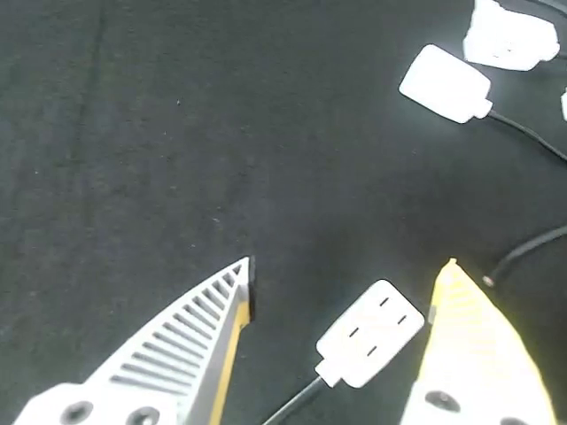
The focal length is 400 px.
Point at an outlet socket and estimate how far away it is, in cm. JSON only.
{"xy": [372, 332], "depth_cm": 22.8}
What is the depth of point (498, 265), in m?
0.248
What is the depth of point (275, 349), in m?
0.221
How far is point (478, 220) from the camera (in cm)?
26.1
